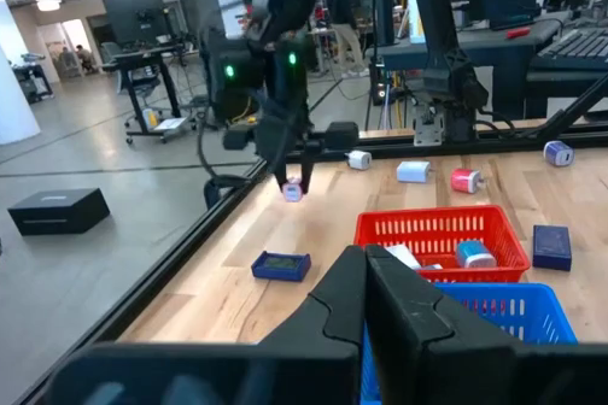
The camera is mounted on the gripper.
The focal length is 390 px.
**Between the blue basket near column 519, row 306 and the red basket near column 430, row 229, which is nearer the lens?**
The blue basket.

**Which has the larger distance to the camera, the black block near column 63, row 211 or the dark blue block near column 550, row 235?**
The black block.

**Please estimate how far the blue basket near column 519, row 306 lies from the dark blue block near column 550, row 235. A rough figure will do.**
0.15 metres.

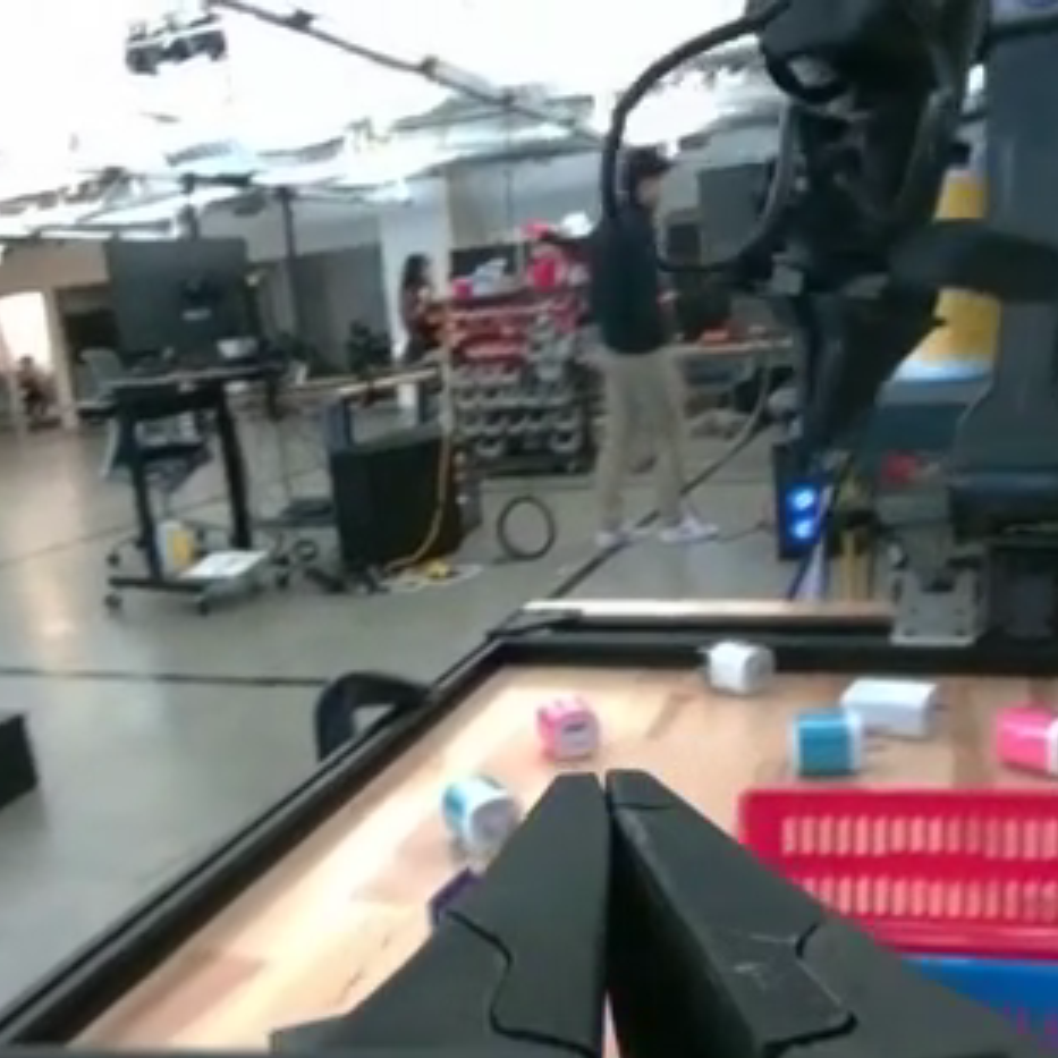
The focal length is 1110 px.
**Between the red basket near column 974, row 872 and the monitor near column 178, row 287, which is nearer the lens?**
The red basket.

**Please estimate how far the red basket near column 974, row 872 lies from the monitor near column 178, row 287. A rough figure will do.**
3.84 metres.

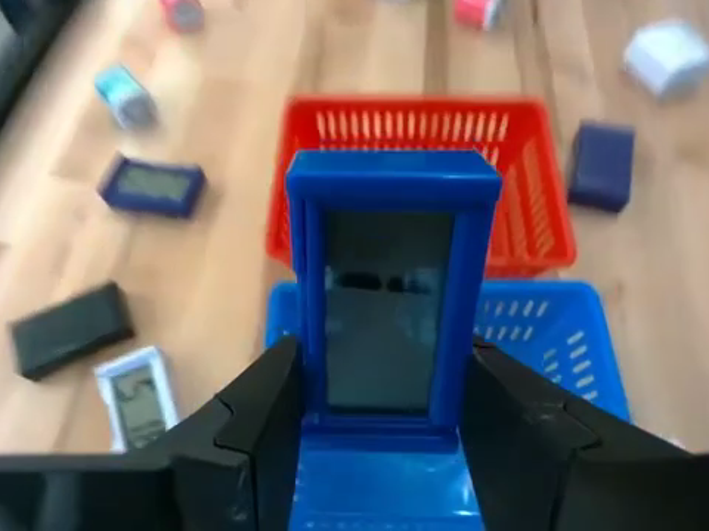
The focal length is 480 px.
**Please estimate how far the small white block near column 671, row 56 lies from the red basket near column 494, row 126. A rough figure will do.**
0.16 metres.

